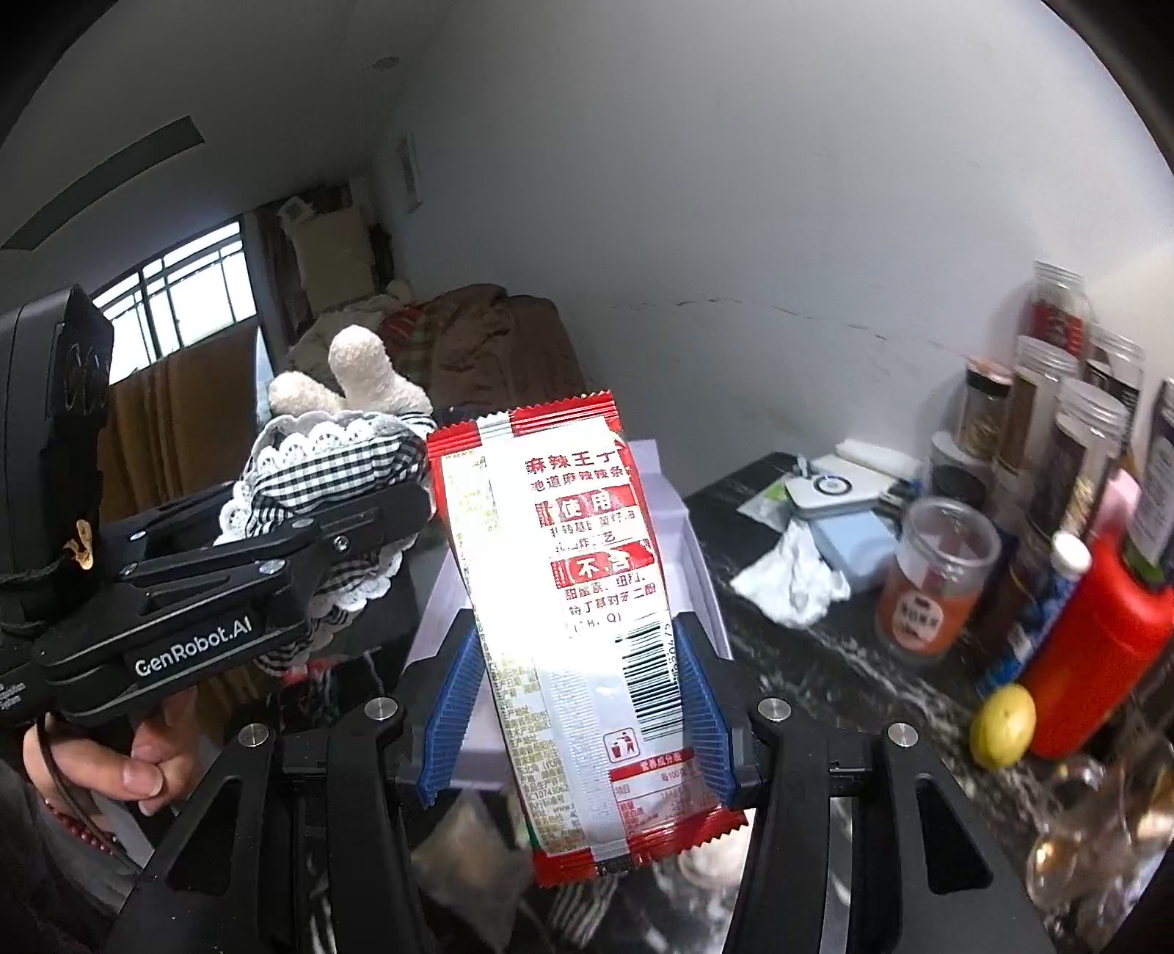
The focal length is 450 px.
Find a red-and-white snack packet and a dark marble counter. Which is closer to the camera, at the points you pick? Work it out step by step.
Red-and-white snack packet: pixel (580, 595), depth ≈ 11.2 cm
Dark marble counter: pixel (844, 661), depth ≈ 29.6 cm
Depths: 11.2 < 29.6
Answer: red-and-white snack packet
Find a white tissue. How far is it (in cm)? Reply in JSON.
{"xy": [793, 580], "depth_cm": 37.4}
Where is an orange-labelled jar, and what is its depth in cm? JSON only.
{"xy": [932, 580], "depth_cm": 24.0}
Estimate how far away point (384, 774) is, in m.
0.06
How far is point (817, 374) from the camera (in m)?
0.51
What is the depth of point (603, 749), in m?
0.10
